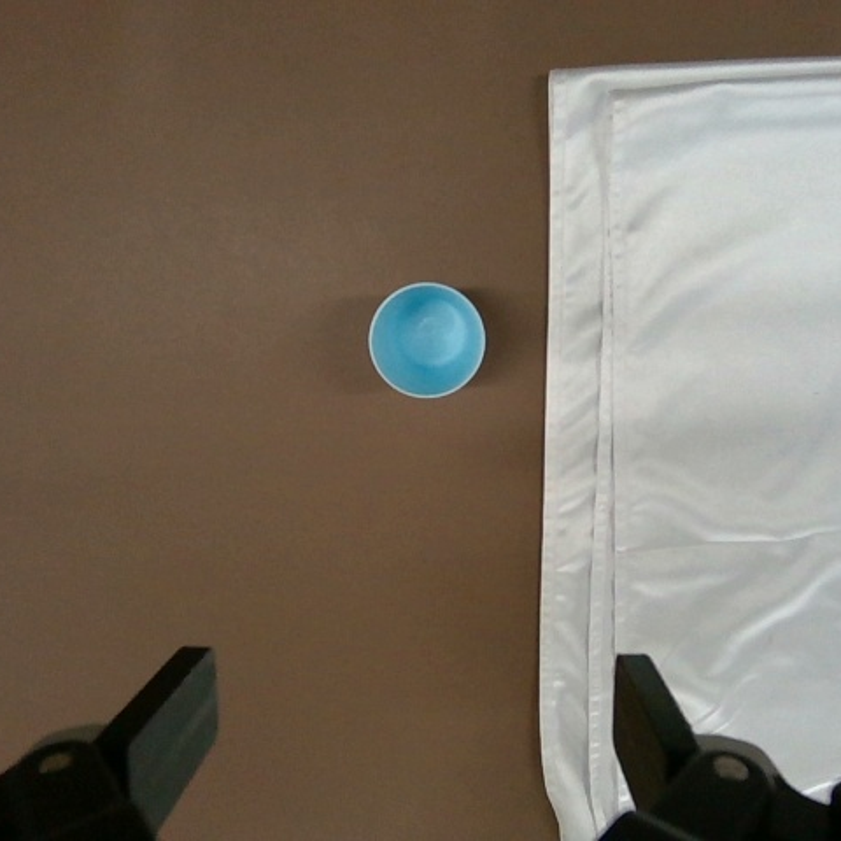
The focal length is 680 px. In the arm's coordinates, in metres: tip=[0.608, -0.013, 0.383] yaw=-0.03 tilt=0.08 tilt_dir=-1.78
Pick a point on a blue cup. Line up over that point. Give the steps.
Blue cup: pixel (428, 332)
Going straight down, the gripper lands at: (454, 423)
Error right in the picture ≈ -0.018 m
Error up in the picture ≈ 0.073 m
Picture right, in the arm's axes = (cos(yaw), sin(yaw)) = (cos(-0.03), sin(-0.03)) = (1.000, -0.030)
Picture up, in the arm's axes = (-sin(yaw), cos(yaw)) = (0.030, 1.000)
Move = error right · picture right + error up · picture up = -0.018 · (1.000, -0.030) + 0.073 · (0.030, 1.000) = (-0.016, 0.074) m
New position = tip + move = (0.608, -0.013) + (-0.016, 0.074) = (0.592, 0.061) m
Length of the move = √((-0.016)² + 0.074²) = 0.076 m
Lined up before the move (within 0.02 m)? 0.076 ≥ 0.02, so no
